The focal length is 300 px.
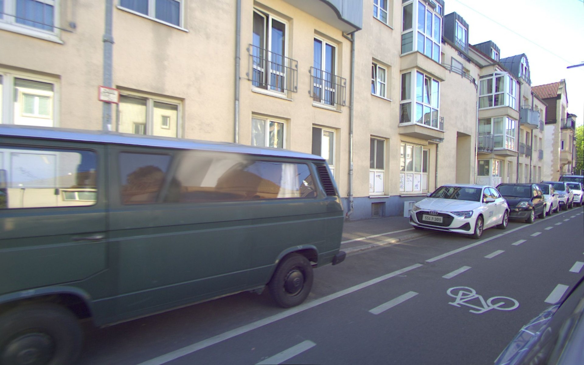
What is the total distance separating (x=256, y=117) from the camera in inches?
310

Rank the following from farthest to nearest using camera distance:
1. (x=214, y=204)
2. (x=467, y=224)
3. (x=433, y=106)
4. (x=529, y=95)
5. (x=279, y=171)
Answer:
(x=529, y=95) → (x=433, y=106) → (x=467, y=224) → (x=279, y=171) → (x=214, y=204)

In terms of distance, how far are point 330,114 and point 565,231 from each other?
25.7 feet

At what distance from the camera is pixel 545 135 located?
29612 mm

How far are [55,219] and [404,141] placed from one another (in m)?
12.6

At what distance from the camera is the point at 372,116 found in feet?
35.6

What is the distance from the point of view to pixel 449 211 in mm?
8007

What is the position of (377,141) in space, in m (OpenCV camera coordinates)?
(3.43, -1.38, 11.52)

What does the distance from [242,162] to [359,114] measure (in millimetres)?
8057

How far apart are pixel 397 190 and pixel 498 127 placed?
1371cm

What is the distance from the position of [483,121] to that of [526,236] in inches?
631

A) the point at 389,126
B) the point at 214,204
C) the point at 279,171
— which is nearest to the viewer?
the point at 214,204

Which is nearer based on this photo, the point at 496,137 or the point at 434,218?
the point at 434,218

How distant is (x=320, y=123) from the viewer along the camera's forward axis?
370 inches

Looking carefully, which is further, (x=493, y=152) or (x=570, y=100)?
(x=570, y=100)

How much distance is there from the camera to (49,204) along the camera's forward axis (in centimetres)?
215

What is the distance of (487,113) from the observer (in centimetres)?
2049

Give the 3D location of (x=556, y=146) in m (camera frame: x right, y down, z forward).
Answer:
(31.18, -3.66, 35.02)

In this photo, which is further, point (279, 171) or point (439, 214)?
point (439, 214)

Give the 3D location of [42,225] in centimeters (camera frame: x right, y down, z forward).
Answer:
(-171, 31, 210)

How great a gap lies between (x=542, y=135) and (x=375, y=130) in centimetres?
2755

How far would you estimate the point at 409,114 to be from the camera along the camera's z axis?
12.2 metres

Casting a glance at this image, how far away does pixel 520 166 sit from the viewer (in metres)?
23.8
